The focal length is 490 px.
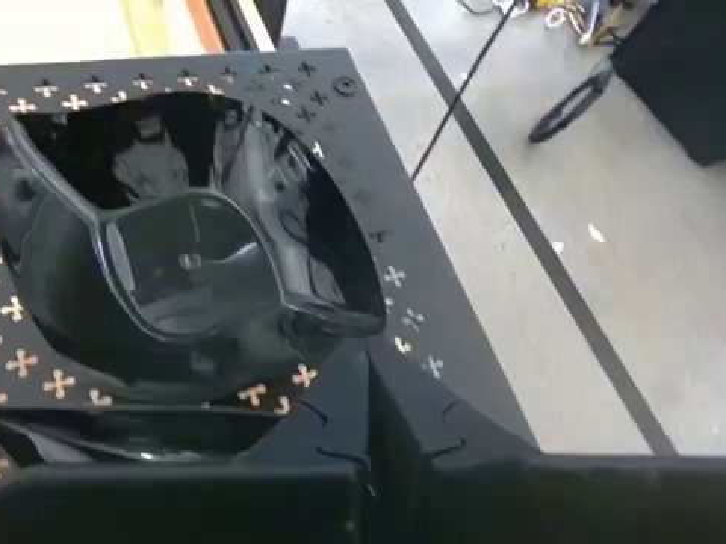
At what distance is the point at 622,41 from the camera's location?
2009 millimetres

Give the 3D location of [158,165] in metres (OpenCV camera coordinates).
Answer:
(-0.060, -0.031, 0.140)

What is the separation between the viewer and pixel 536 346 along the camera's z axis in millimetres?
1327

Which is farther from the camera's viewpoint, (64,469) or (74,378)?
(74,378)

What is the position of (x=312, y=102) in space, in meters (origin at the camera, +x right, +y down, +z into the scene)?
(-0.020, -0.066, 0.190)

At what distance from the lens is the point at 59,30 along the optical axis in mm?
339

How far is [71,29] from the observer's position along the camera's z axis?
0.34m

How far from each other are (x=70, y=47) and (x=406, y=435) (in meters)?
0.39

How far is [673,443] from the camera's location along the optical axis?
4.334 ft

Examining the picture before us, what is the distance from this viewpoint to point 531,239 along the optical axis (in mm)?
1504

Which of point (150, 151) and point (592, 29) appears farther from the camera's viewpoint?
point (592, 29)

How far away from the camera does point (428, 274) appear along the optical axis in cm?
16.8

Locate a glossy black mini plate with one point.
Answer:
(173, 259)

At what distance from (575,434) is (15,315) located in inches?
52.18

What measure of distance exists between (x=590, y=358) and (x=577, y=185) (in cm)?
61.7

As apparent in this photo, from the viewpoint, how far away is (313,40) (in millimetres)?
1654

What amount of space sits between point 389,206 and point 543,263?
54.86 inches
